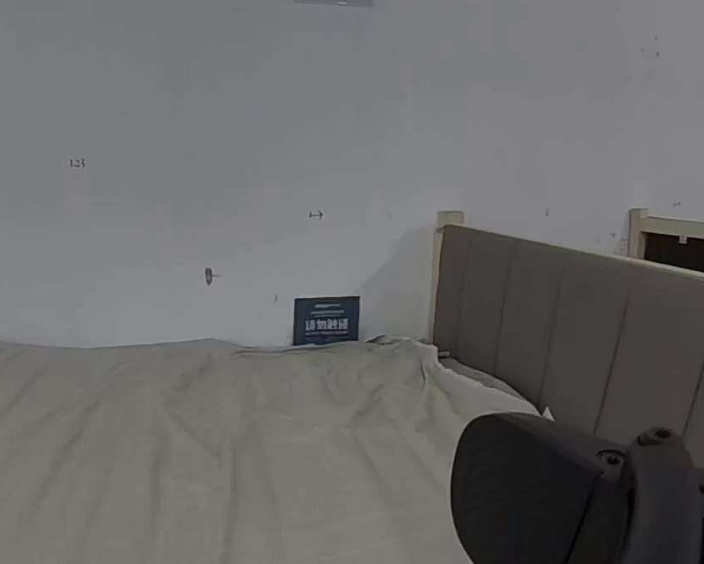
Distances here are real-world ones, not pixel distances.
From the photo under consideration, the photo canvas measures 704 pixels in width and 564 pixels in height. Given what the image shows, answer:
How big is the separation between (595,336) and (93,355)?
3.337ft

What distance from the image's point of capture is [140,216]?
42.59 inches

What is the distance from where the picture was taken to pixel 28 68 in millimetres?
908

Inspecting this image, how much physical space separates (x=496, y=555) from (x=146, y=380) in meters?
0.95

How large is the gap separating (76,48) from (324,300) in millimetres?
921

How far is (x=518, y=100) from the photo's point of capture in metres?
1.33

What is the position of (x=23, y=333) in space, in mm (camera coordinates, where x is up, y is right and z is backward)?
(-172, -836, -1046)

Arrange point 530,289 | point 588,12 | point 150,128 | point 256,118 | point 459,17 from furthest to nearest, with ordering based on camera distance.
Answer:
point 588,12
point 459,17
point 256,118
point 150,128
point 530,289

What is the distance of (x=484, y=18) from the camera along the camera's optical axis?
4.105ft

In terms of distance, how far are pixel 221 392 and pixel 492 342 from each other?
54.4 centimetres

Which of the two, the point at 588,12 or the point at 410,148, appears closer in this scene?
the point at 410,148

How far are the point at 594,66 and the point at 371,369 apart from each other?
1.21 m

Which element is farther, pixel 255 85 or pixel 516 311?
pixel 255 85

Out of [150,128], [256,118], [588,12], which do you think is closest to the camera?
[150,128]

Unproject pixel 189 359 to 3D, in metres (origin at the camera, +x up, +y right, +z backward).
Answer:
(-0.187, -0.362, -1.055)

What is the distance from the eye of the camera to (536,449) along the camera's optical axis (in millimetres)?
86

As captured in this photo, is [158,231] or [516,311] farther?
[158,231]

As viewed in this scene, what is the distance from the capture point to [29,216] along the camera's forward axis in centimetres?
99.3

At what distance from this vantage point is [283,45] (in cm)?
109.9

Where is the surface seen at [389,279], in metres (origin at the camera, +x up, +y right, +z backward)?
(0.004, 0.103, -1.313)

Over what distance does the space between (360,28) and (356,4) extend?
2.64 inches

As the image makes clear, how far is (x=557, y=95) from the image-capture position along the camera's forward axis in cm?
137.1

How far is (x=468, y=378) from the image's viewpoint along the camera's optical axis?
95.2 centimetres
